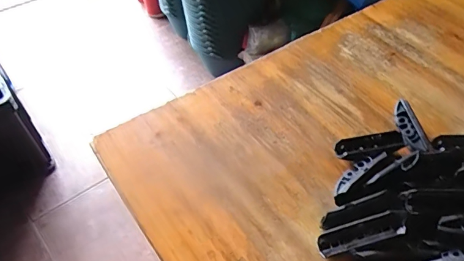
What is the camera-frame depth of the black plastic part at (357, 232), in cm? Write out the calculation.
Opposite edges: (317, 247), (406, 218)
True span across the view: about 7.8 cm
Span in pixels = sqrt((406 - 317)^2 + (247 - 218)^2) = 94 px
Focal length: about 400 px
Distance = focal length * true span / span in pixels = 400 * 7.8 / 94 = 33.2 cm
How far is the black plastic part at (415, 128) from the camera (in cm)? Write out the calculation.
Opposite edges: (398, 99), (427, 151)
True span across the view: about 6.1 cm
Span in pixels = sqrt((427 - 398)^2 + (151 - 99)^2) = 60 px
Distance = focal length * true span / span in pixels = 400 * 6.1 / 60 = 40.7 cm
